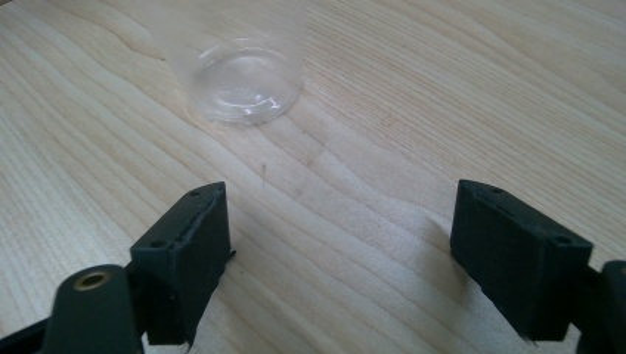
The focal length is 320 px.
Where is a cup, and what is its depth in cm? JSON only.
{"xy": [229, 40], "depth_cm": 15.3}
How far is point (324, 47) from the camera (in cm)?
15.1
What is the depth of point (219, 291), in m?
0.096
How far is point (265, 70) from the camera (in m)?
0.143
